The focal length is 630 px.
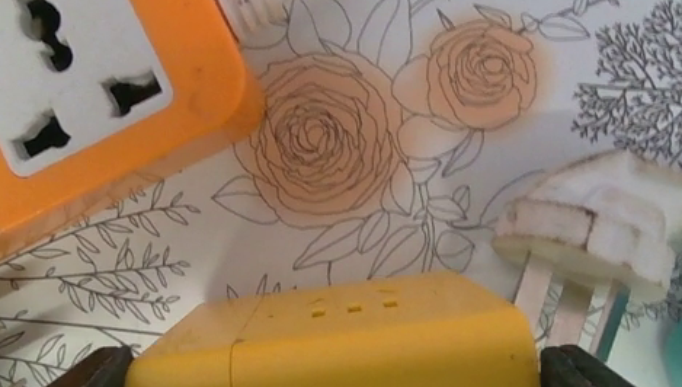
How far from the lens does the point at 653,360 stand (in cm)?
14.7

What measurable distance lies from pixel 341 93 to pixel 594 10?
2.53 inches

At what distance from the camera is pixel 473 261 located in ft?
0.48

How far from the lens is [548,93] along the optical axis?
148 millimetres

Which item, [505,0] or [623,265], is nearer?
[623,265]

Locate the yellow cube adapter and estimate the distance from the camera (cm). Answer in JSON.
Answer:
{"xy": [297, 362], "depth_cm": 8.7}

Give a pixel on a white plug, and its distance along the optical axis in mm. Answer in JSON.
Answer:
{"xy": [602, 224], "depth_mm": 115}

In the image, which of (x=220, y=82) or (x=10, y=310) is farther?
(x=10, y=310)

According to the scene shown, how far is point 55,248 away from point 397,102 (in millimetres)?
87

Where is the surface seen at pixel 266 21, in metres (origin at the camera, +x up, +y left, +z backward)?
(0.037, 0.016, -0.132)

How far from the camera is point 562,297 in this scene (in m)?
0.14

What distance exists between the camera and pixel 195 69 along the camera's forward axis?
0.380 ft

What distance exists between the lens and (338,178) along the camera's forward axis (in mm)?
147

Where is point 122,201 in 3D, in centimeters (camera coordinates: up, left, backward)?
(-0.2, 5.1, -14.6)

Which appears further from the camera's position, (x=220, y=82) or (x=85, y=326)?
(x=85, y=326)

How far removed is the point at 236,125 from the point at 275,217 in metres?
0.03

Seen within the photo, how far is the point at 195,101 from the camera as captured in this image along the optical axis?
11.6 centimetres

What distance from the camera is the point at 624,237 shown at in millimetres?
116

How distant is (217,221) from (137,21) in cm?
5.1
